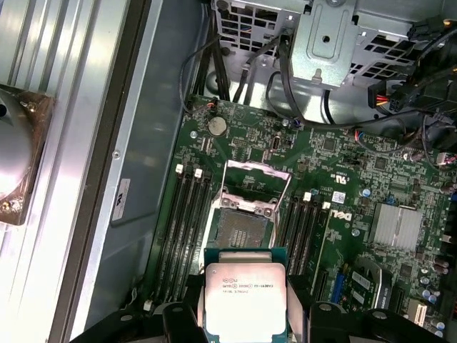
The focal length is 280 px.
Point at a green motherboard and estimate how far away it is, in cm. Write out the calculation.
Location: (340, 196)
Opposite edges: (164, 198), (444, 226)
Apparent size = √((444 − 164)² + (226 − 198)²) = 281 px
Actual size ≈ 30.3 cm
Distance = focal length × actual size / apparent size = 280 × 30.3 / 281 = 30.2 cm
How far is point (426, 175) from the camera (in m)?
0.301
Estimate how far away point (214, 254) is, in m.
0.149
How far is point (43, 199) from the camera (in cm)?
33.9
